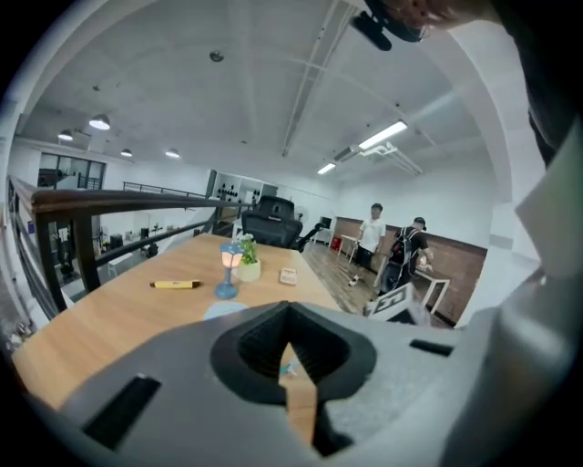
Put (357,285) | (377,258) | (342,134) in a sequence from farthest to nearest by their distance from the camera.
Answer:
(377,258) → (342,134) → (357,285)

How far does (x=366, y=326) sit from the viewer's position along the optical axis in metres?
0.061

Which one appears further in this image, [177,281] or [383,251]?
[383,251]

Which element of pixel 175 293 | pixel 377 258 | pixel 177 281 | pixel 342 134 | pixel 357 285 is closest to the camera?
pixel 175 293

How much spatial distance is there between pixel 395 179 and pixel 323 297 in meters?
4.355

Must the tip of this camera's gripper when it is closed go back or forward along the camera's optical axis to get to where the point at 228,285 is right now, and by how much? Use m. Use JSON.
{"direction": "forward", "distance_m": 0.291}

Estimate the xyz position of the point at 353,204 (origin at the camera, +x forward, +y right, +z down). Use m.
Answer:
(4.900, 2.469, -1.086)

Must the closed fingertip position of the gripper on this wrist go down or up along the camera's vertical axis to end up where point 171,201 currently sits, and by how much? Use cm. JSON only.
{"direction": "up", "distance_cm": 22.9}

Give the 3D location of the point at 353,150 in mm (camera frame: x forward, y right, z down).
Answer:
(2654, 1459, -1879)

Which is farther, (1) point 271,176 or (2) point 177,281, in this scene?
(1) point 271,176

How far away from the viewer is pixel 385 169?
3565 mm

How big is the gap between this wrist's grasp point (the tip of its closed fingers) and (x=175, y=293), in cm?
41.9

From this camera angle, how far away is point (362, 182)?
4.611 m

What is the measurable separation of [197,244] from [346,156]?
3651 millimetres

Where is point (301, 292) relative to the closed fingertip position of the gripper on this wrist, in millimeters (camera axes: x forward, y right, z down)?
(421, 44, 188)

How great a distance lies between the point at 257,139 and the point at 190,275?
529.3 cm

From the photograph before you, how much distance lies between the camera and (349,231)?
4937 millimetres

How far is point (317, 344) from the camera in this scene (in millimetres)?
69

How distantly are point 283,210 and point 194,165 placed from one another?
18.150 feet

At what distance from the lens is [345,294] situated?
2081 mm

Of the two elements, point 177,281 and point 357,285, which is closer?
point 177,281

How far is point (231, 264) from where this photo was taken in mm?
371

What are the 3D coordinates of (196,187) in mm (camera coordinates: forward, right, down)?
(4701, -3696, -1820)

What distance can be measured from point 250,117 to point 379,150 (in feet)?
10.983

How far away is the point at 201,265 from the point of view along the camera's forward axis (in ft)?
1.683

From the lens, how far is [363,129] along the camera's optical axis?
254.1cm

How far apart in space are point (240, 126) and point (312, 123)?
7.576 ft
